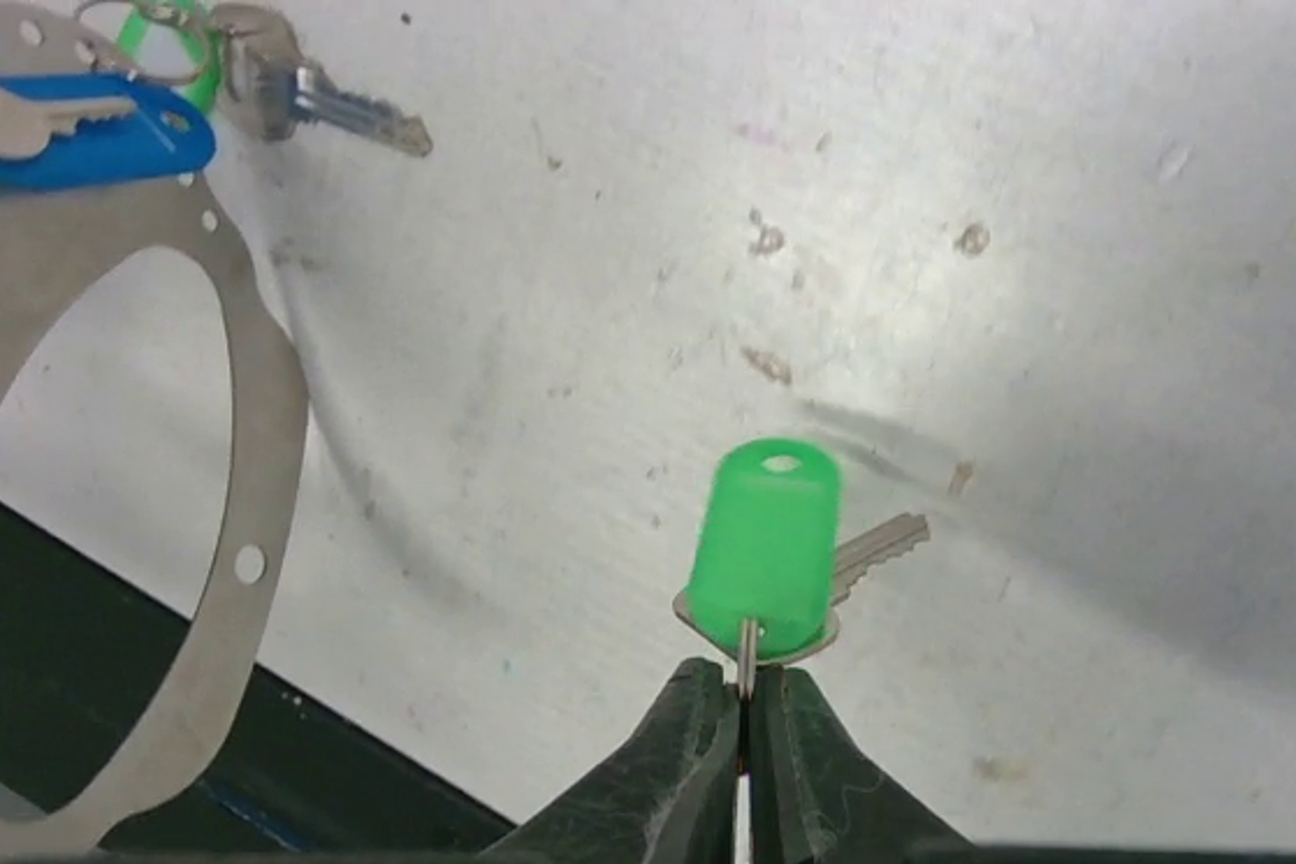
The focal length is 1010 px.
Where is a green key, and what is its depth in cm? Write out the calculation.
Pixel: (759, 580)
Edge pixels: (699, 547), (831, 580)
Span in pixels = sqrt((831 - 699)^2 + (580 - 547)^2) = 136 px
Real span: about 2.1 cm
Depth = focal length * real span / span in pixels = 1010 * 2.1 / 136 = 15.6 cm
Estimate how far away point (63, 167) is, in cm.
16.7
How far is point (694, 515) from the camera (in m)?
0.21
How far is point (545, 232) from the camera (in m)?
0.20
